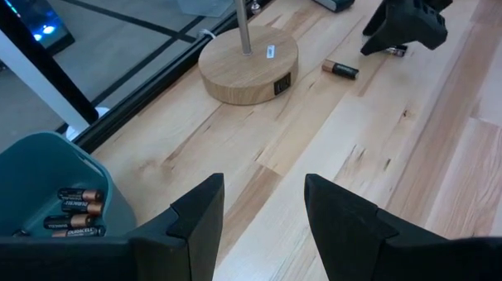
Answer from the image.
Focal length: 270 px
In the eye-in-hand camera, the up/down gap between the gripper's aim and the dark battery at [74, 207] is 106 mm down.
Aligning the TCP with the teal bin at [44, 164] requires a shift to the left.
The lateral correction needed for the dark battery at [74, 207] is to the left.
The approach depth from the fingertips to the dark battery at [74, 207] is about 146 mm.
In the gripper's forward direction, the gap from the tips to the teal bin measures 159 mm.
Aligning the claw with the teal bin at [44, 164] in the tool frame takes 218 mm left and 62 mm down.
